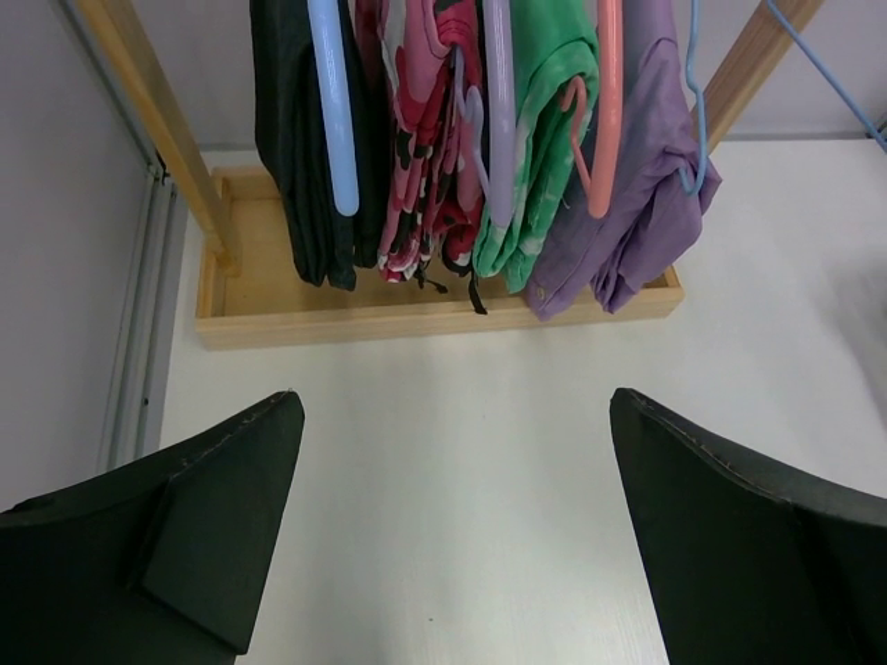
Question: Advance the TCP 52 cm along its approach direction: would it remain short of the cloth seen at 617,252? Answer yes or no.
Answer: no

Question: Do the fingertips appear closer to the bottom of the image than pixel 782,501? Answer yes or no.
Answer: no

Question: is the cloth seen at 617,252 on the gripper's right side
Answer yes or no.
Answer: yes

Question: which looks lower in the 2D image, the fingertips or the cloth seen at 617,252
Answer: the fingertips

